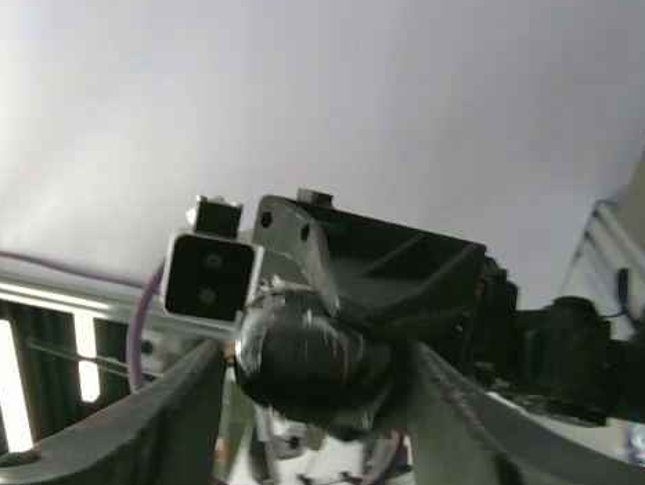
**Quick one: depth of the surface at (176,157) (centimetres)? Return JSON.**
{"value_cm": 72.6}

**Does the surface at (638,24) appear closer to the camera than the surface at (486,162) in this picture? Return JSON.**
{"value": true}

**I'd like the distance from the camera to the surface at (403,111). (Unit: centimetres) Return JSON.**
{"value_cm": 65.7}

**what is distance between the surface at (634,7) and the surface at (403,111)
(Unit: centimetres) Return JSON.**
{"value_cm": 25.9}

